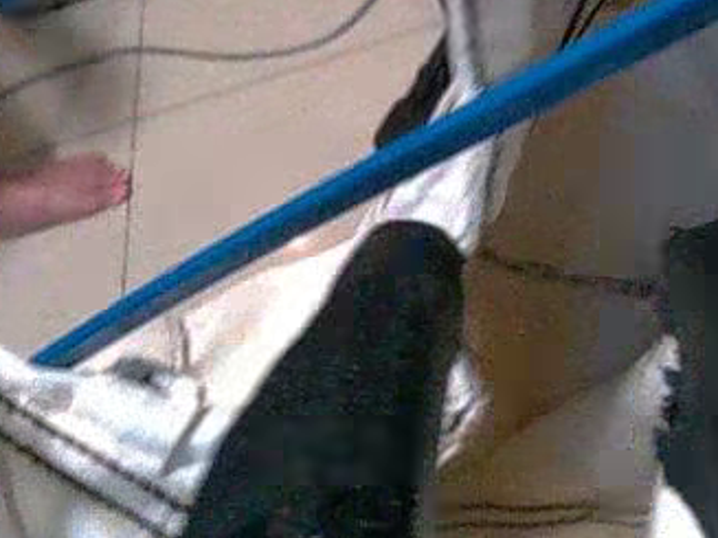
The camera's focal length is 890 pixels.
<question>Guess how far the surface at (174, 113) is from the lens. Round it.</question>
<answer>About 1.09 metres</answer>
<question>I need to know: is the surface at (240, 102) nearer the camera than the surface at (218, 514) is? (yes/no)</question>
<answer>No</answer>
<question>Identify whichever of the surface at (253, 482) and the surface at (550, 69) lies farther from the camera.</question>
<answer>The surface at (550, 69)</answer>
